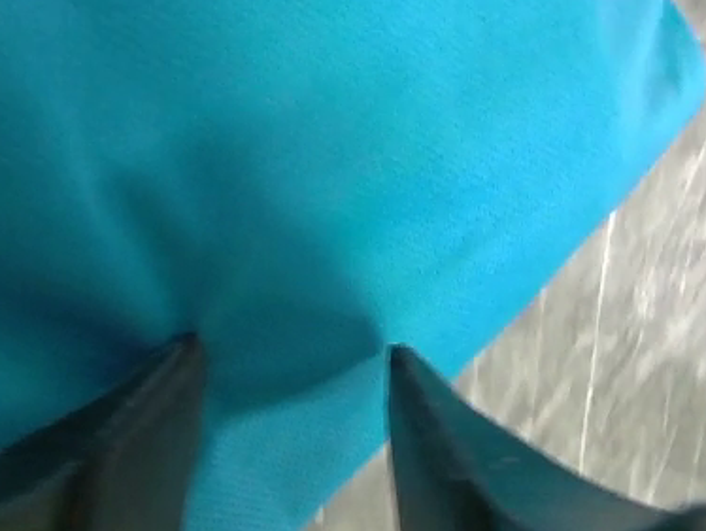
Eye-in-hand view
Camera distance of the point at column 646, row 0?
20.6 centimeters
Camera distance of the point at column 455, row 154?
17.7 centimeters
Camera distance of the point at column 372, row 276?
16.8 centimeters
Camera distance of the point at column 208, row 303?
14.8 centimeters
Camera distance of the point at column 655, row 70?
21.7 centimeters
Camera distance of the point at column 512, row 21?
17.6 centimeters
